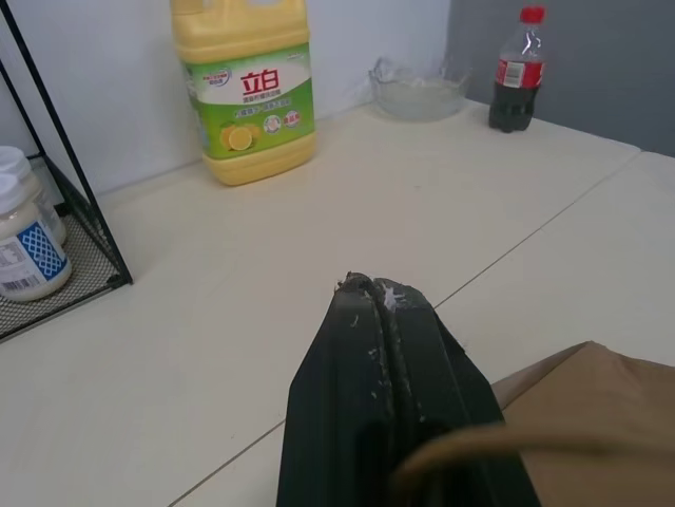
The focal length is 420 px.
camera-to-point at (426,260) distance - 38.5 cm.
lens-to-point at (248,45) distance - 42.3 cm.
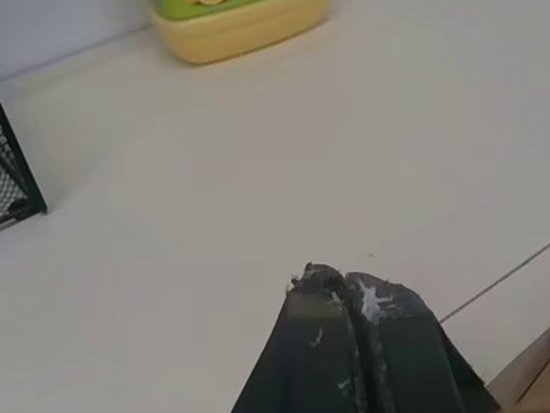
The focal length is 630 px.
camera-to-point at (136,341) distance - 29.1 cm.
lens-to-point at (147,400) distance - 26.6 cm.
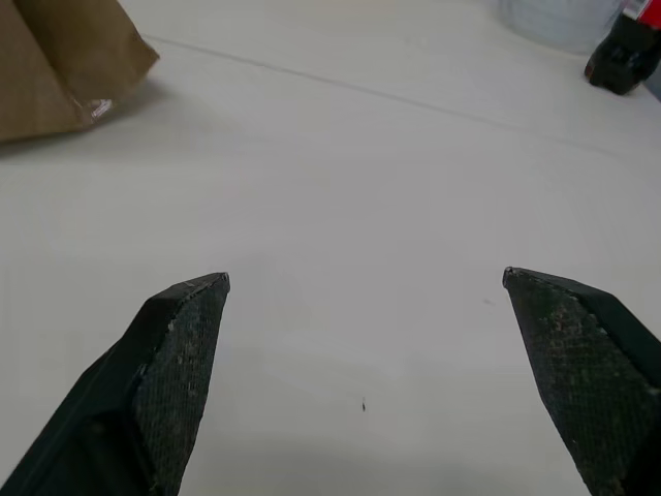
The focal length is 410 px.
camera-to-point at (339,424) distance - 13.0 cm.
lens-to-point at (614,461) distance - 6.4 cm.
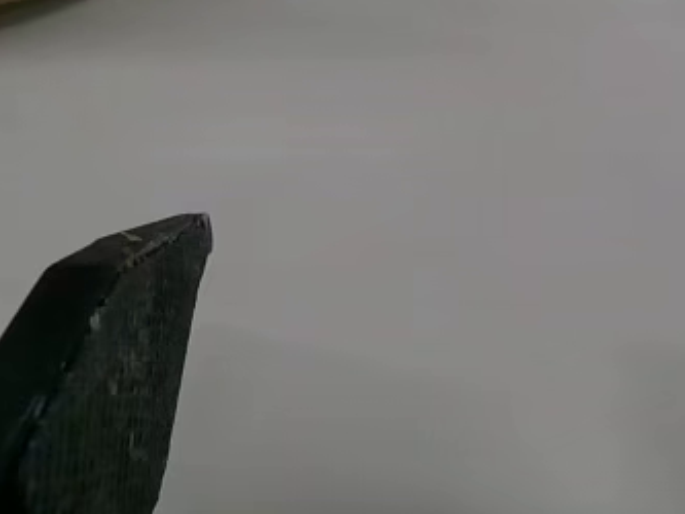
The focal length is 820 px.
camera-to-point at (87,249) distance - 8.6 cm.
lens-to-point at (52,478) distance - 6.6 cm.
